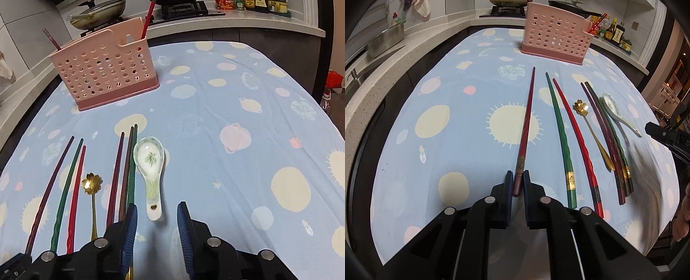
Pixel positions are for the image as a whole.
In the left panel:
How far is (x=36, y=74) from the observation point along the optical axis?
0.64 meters

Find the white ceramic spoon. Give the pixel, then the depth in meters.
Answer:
[149, 160], 0.214 meters

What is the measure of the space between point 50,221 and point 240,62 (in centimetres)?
48.0

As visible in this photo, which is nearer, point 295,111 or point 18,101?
point 295,111

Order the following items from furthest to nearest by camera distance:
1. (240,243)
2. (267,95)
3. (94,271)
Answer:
(267,95), (240,243), (94,271)

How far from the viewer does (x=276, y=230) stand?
0.13 meters

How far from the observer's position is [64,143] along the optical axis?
0.926 ft

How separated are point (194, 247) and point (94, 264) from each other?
4.5cm

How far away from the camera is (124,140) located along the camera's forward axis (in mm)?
254

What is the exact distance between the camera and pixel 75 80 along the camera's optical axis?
0.992ft

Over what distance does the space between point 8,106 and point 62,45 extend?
0.65m

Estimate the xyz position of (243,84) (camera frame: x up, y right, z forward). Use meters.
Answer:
(0.107, 0.133, 0.307)

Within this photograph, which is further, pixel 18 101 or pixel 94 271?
pixel 18 101

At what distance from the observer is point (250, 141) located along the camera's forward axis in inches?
8.34

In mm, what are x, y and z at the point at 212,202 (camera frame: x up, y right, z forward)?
(-61, 40, 166)

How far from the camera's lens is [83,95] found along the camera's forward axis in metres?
0.33

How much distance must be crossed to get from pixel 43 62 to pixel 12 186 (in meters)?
0.77

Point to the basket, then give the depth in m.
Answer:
(105, 74), 0.310 m

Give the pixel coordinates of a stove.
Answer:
(182,10)

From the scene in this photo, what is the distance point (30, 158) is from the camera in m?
0.28
